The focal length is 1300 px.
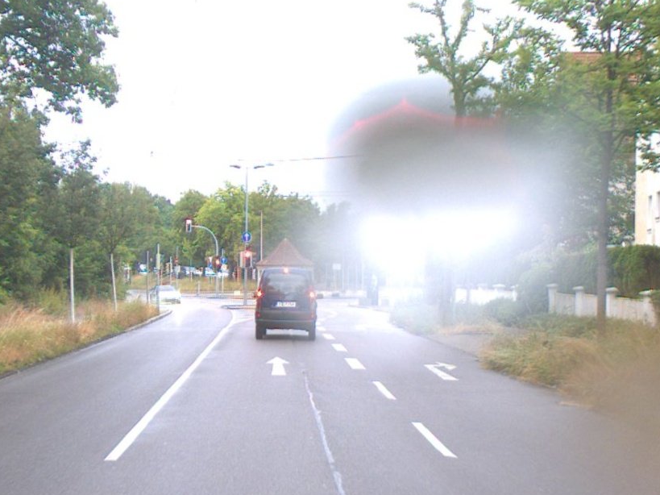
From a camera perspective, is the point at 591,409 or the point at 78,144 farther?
the point at 78,144

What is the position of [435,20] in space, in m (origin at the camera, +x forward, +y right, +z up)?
(46.50, 3.74, 7.66)

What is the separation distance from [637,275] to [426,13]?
14.5m

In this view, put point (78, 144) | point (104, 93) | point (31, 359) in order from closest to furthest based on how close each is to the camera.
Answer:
point (31, 359) → point (78, 144) → point (104, 93)

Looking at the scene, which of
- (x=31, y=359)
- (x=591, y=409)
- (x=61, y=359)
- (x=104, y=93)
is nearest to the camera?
(x=591, y=409)

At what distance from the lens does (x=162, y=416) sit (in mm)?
15704

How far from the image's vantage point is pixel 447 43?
46.2 meters

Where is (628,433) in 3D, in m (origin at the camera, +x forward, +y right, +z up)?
(14.88, 3.41, -2.02)

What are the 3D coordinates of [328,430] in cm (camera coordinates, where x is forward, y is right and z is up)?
(1432, -1, -193)

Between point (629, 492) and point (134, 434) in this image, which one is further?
point (134, 434)

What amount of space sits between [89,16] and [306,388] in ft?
60.3

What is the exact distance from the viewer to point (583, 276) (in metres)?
42.2

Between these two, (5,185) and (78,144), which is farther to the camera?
(78,144)

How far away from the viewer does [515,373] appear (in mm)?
23391

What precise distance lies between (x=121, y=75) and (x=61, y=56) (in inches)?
70.4

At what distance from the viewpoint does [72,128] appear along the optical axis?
37.2m

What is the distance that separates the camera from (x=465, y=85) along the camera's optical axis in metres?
45.7

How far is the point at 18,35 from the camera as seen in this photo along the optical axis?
35564 millimetres

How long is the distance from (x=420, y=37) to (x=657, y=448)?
1245 inches

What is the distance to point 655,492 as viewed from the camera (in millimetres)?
10480

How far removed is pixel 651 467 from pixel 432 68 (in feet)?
105

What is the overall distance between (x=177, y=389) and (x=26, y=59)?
801 inches

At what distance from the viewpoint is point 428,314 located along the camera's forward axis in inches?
1855
